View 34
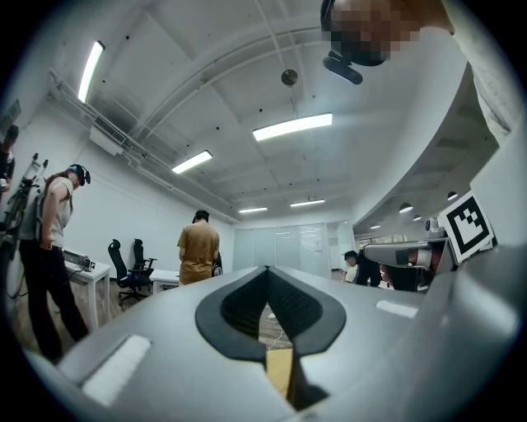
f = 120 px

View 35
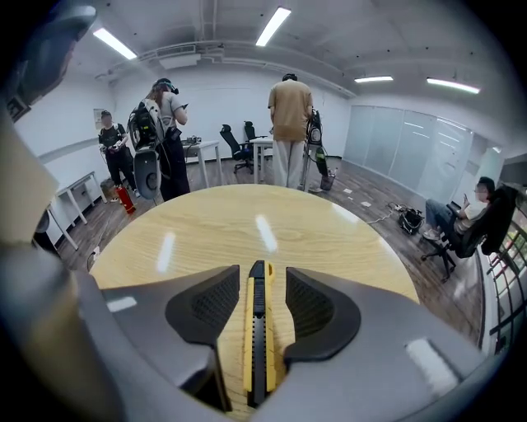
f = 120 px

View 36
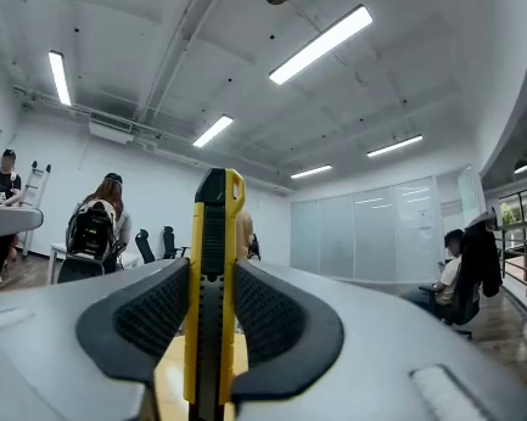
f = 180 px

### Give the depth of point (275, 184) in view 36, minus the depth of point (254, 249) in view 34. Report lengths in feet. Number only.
-2.1

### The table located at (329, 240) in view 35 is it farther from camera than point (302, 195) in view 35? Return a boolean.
False

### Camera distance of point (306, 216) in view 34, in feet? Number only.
14.5

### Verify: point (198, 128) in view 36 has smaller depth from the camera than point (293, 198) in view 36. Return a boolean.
True

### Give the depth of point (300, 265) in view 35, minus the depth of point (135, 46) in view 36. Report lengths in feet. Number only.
-3.0

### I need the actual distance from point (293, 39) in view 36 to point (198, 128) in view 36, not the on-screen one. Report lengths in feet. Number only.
6.1

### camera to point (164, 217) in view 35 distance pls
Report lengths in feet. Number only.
0.8

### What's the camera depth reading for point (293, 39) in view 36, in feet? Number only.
4.2

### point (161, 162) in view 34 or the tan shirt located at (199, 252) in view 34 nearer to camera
tan shirt located at (199, 252) in view 34

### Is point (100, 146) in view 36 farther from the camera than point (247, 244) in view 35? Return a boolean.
True

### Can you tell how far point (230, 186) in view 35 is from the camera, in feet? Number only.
1.3

